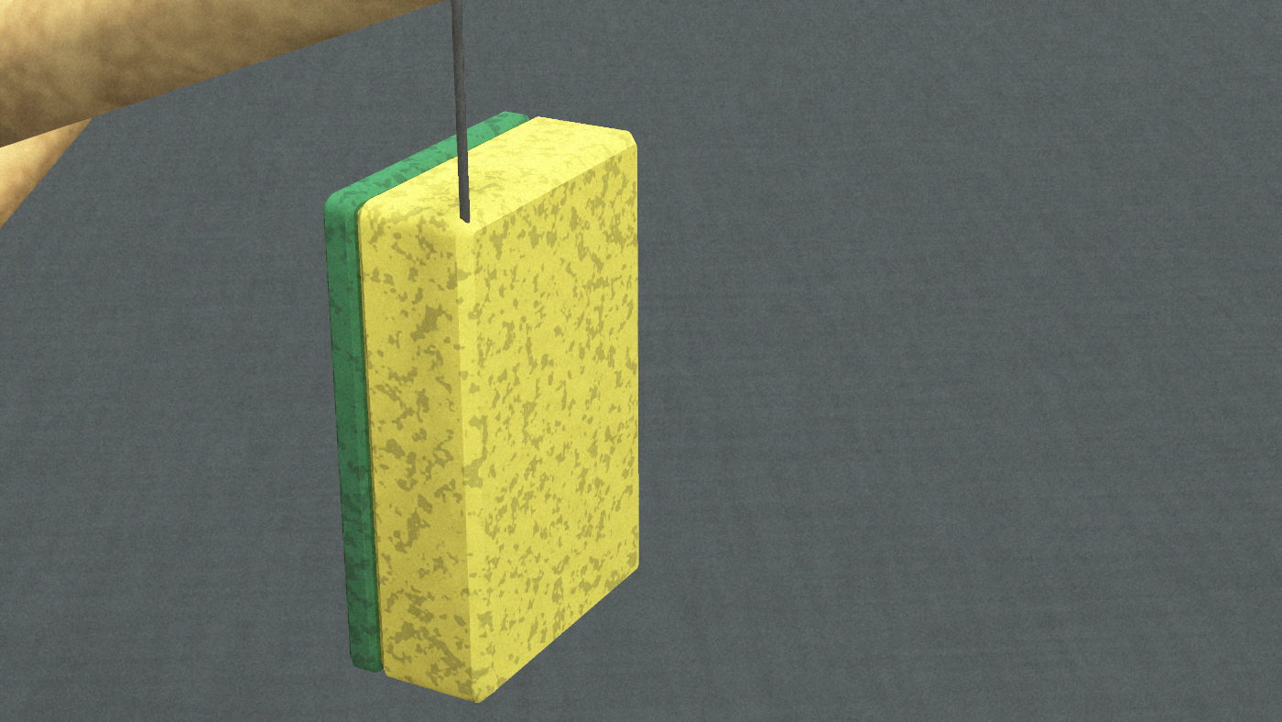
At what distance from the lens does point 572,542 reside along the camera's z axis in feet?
1.33

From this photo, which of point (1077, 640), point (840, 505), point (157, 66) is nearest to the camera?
point (157, 66)

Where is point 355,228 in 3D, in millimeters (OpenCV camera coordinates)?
(-46, -21, 367)

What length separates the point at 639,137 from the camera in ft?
2.98

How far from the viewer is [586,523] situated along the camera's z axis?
40.9 centimetres

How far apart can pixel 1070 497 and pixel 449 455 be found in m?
0.28

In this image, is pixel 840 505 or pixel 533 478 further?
pixel 840 505

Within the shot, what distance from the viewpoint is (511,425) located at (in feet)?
1.24

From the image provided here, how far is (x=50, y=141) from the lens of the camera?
0.27m

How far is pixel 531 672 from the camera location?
20.98 inches

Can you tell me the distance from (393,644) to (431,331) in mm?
61

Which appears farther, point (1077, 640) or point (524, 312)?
point (1077, 640)

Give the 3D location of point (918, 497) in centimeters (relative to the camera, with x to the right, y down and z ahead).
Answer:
(7.5, 3.7, 61.5)

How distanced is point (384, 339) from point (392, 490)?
1.07 inches

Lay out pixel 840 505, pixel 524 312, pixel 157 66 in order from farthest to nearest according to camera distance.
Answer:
pixel 840 505 → pixel 524 312 → pixel 157 66

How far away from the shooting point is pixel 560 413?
39.3cm

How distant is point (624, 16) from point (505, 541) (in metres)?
0.73

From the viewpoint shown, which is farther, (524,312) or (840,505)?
(840,505)

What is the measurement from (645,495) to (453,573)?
0.24 m

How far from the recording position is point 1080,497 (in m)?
0.61

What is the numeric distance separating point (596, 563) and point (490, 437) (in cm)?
5.2

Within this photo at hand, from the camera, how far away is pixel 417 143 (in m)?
0.90

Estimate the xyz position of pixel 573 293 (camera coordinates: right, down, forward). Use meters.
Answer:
(-0.011, -0.011, 0.389)
